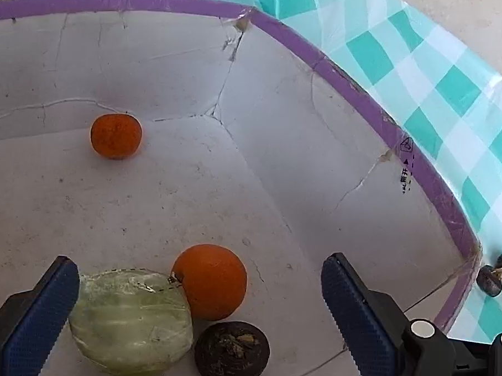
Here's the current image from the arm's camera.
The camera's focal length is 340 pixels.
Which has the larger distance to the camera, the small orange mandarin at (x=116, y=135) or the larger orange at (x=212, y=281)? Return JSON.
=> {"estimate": "small orange mandarin"}
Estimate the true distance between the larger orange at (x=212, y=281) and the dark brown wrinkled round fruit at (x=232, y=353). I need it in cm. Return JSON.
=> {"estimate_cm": 4.1}
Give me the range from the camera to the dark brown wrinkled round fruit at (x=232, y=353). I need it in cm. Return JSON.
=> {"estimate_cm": 16.1}
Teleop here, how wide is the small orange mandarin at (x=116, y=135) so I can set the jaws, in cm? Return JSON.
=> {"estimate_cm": 4.1}
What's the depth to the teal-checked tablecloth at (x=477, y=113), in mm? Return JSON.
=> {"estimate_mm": 354}
